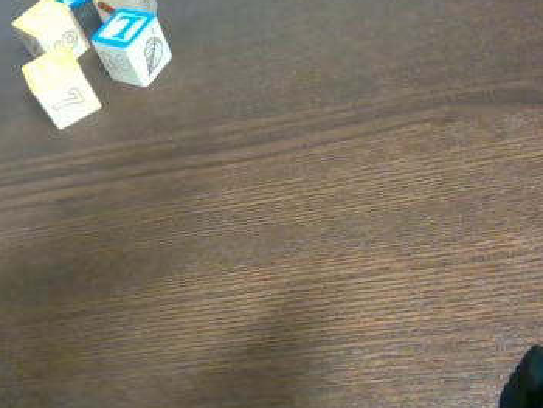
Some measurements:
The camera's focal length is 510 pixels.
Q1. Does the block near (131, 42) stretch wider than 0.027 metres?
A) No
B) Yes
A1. B) Yes

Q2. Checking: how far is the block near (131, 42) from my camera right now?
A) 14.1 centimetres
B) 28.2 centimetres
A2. B) 28.2 centimetres

